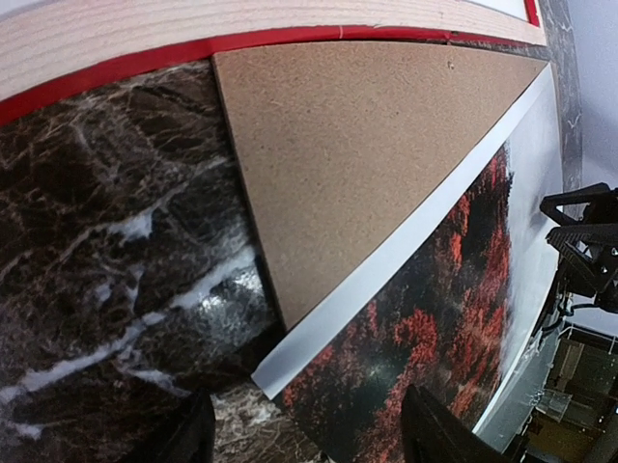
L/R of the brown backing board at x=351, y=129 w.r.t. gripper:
Right.
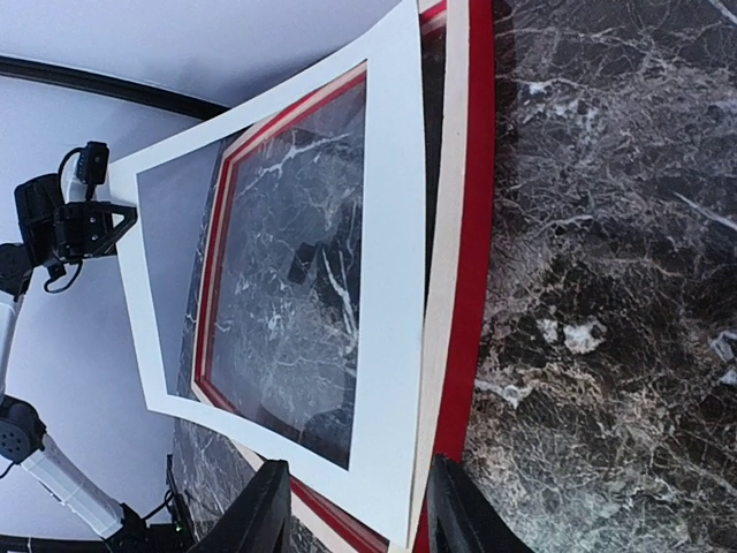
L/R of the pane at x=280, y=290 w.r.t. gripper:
Left.
